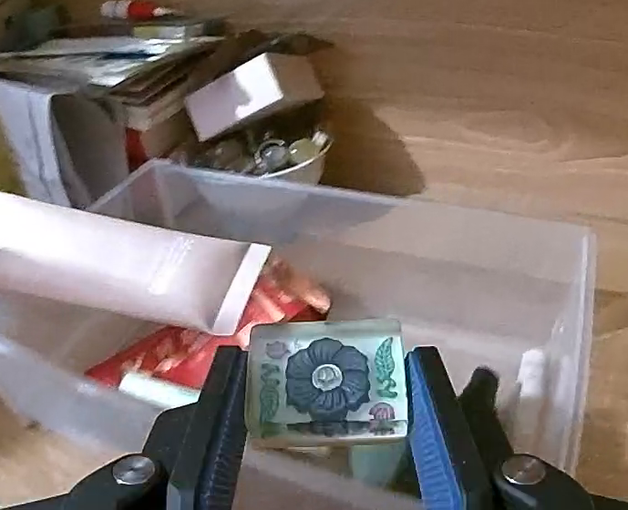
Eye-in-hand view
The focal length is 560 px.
The estimated depth of the surface at (519, 104) from the camera is 36 centimetres.
The depth of the surface at (171, 504) is 7 centimetres.
Seen from the camera, the surface at (468, 446) lies at a depth of 8 centimetres.
The surface at (354, 311) has a depth from the camera of 34 centimetres.
Between the surface at (418, 51) and the surface at (354, 311), the distance is 18 centimetres.
Seen from the camera, the surface at (47, 86) lies at a depth of 33 centimetres.
Between the surface at (354, 226) and the surface at (418, 51), the one closer to the camera is the surface at (354, 226).
In the real scene, the surface at (354, 226) and the surface at (171, 504) are separated by 23 centimetres, point to point.
